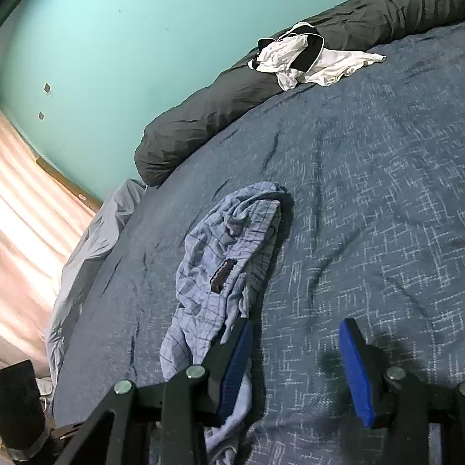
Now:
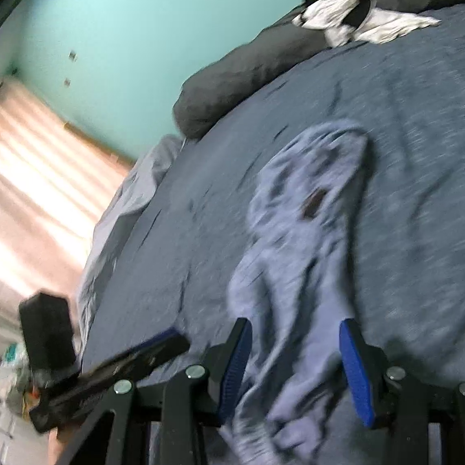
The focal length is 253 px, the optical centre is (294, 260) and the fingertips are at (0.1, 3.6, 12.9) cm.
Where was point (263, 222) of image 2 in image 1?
[185, 290]
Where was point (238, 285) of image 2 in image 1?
[166, 347]
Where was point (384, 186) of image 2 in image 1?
[292, 253]
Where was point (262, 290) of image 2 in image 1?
[185, 352]
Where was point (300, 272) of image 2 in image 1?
[209, 340]
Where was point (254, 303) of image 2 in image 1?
[177, 364]
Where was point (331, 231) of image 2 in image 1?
[236, 302]
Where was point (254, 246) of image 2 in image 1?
[179, 312]
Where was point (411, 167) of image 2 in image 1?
[320, 230]
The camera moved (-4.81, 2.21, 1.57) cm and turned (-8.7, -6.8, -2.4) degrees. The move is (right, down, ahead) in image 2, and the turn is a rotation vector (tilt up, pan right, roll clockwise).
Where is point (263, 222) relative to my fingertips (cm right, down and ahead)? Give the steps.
Match in image 1: (185, 290)
Lens distortion: too large to triangulate
Depth by eye: about 21.7 cm
Right of the camera: about -2.6 cm
Down from the camera: about -3.4 cm
Offset = (right, down, depth) - fingertips = (-2.6, -3.4, 21.7) - (0.1, 3.6, 12.9) = (-2.7, -7.0, 8.8) cm
Is that point where the fingertips would close? no
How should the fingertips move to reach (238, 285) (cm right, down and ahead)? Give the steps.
Match in image 1: (166, 347)
Lens distortion: too large to triangulate
Depth by eye: about 21.1 cm
Right of the camera = (x - centre x) * depth / focal length = (238 - 294) * 21.1 / 253 = -4.7 cm
Down from the camera = (y - centre y) * depth / focal length = (285 - 260) * 21.1 / 253 = 2.1 cm
Offset = (right, down, depth) - fingertips = (-4.7, 2.1, 21.1) - (0.1, 3.6, 12.9) = (-4.8, -1.5, 8.2) cm
Is that point where the fingertips would close? no
